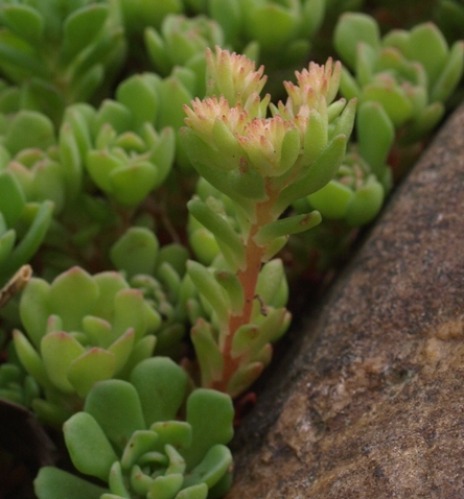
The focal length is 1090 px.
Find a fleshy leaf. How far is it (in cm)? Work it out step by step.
Position in the image: (208, 423)
Opposite edges: (190, 469), (215, 390)
Apparent size = √((215 - 190)² + (469 - 390)²) = 83 px
Real size ≈ 1.5 cm
Depth = focal length × real size / apparent size = 1090 × 1.5 / 83 = 19.7 cm
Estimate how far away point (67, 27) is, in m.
0.251
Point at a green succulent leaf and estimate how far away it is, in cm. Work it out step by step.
Position in the image: (314, 174)
Opposite edges: (275, 213), (346, 142)
Apparent size = √((346 - 275)² + (213 - 142)²) = 100 px
Real size ≈ 1.7 cm
Depth = focal length × real size / apparent size = 1090 × 1.7 / 100 = 18.5 cm
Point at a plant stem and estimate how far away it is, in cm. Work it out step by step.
Position in the image: (248, 292)
Opposite edges: (221, 390), (269, 192)
Apparent size = √((269 - 221)² + (390 - 192)²) = 204 px
Real size ≈ 3.8 cm
Depth = focal length × real size / apparent size = 1090 × 3.8 / 204 = 20.3 cm
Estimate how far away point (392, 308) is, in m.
0.214
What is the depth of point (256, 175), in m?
0.183
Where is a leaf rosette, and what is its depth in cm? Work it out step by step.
Position in the image: (80, 335)
Opposite edges: (32, 405), (129, 285)
Apparent size = √((129 - 32)² + (405 - 285)²) = 154 px
Real size ≈ 3.0 cm
Depth = focal length × real size / apparent size = 1090 × 3.0 / 154 = 21.2 cm
